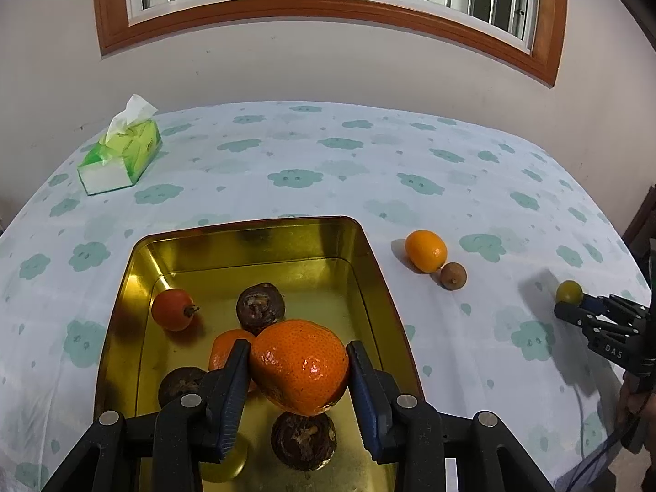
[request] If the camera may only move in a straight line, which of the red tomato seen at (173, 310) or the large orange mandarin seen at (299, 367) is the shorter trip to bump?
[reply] the large orange mandarin
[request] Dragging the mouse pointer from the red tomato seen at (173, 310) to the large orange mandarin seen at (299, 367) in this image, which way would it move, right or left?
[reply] right
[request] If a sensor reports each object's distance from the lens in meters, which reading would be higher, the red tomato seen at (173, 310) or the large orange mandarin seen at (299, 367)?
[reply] the red tomato
